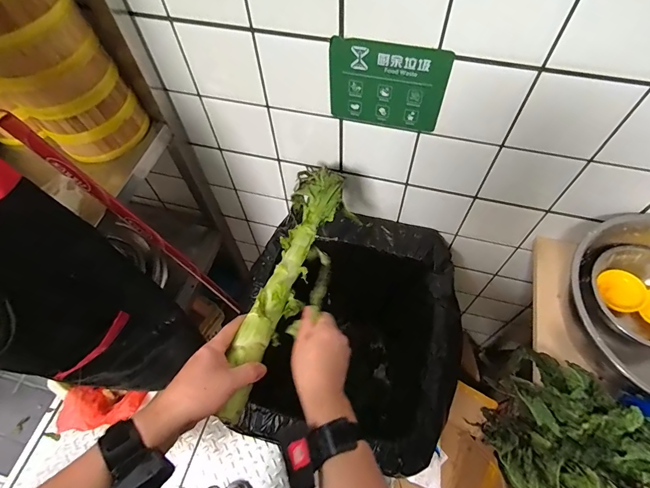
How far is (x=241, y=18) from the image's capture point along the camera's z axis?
58.4 centimetres

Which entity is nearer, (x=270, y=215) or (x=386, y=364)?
(x=270, y=215)

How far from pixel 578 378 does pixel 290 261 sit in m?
0.505

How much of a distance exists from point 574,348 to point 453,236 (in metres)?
0.345

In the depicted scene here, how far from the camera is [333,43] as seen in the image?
57.9cm

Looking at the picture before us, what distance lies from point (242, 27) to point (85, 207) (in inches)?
15.75

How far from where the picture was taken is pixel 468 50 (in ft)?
1.752

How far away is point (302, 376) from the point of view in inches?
19.06

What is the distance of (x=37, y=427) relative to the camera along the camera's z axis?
53.34 inches

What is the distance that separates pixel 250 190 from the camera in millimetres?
1002

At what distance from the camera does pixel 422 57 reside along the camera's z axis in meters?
0.560

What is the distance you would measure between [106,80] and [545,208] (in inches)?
34.30

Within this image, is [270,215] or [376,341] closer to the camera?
[270,215]

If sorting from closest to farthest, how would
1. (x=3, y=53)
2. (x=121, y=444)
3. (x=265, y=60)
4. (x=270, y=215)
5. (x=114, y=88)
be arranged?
(x=121, y=444)
(x=3, y=53)
(x=114, y=88)
(x=265, y=60)
(x=270, y=215)

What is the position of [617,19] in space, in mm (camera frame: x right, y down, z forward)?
(367, -281, 453)

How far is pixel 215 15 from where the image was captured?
0.594m

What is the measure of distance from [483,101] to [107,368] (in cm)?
79.8

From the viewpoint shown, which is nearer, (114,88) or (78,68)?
(78,68)

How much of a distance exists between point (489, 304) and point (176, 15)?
1099 mm

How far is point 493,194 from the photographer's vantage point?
0.756 metres

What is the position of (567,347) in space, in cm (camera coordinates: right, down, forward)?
(47.1, 20.1, 69.6)

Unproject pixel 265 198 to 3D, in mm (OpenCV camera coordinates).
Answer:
(-164, -126, 1019)

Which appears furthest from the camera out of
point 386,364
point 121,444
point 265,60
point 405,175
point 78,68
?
point 386,364
